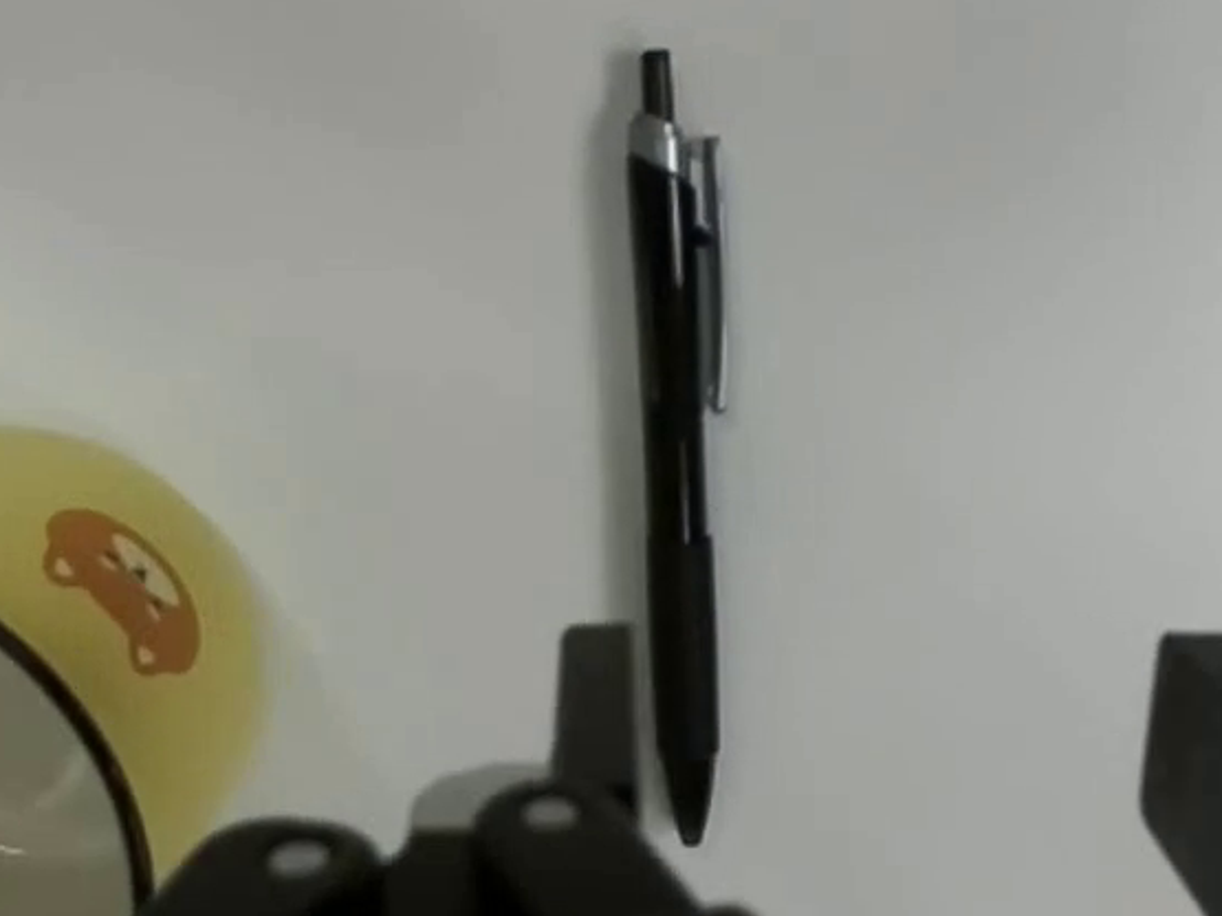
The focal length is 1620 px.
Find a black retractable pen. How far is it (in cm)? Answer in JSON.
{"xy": [677, 465], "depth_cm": 27.5}
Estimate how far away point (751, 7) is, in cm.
25.7
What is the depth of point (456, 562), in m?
0.287
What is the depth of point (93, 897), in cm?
28.0
